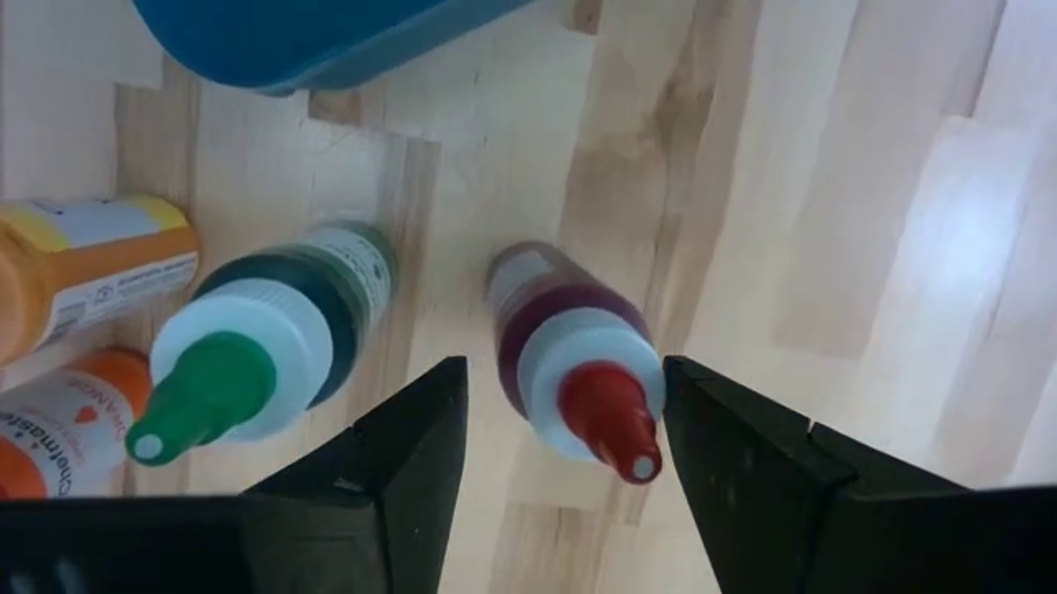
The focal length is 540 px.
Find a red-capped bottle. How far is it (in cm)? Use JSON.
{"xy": [582, 377], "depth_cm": 9.3}
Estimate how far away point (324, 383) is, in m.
0.102
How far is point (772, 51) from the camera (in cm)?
18.4
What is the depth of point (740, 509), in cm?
7.8
